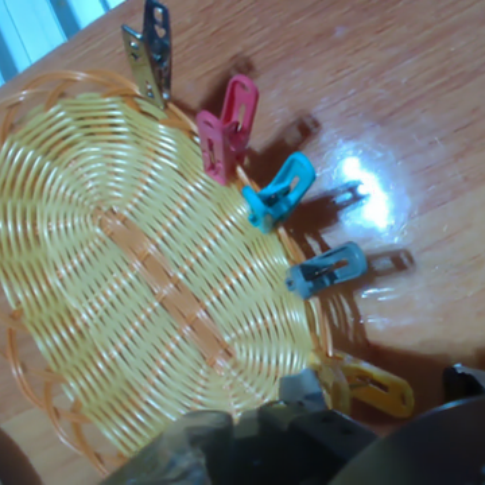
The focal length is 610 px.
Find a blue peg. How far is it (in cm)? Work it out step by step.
Position in the image: (288, 183)
Edges: (251, 213), (313, 170)
Span in pixels = sqrt((313 - 251)**2 + (213 - 170)**2) = 75 px
True span ~ 2.7 cm
Depth = focal length * true span / span in pixels = 610 * 2.7 / 75 = 22.0 cm
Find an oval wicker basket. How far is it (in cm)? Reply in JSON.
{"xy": [121, 249], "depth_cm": 30.6}
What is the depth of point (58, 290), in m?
0.310
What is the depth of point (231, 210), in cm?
28.0
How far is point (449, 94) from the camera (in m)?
0.269
